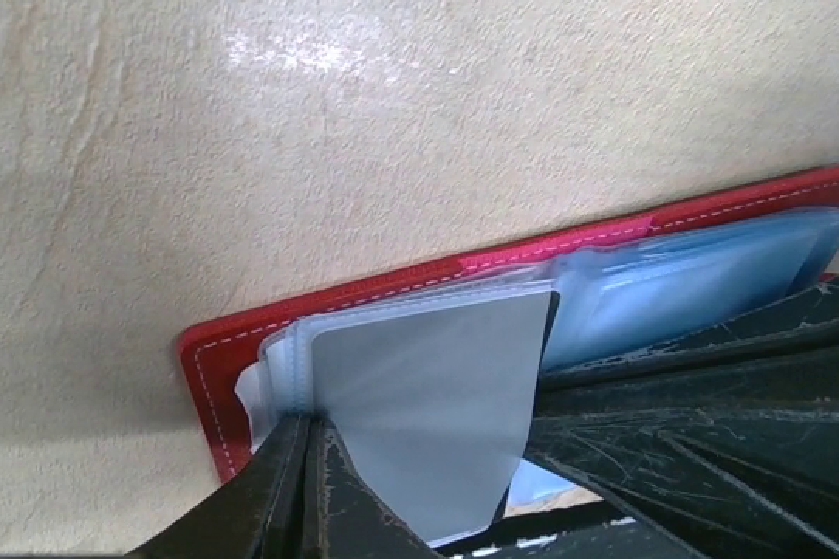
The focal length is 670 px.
To reach the grey card located at (x=437, y=394), the hand has to go right.
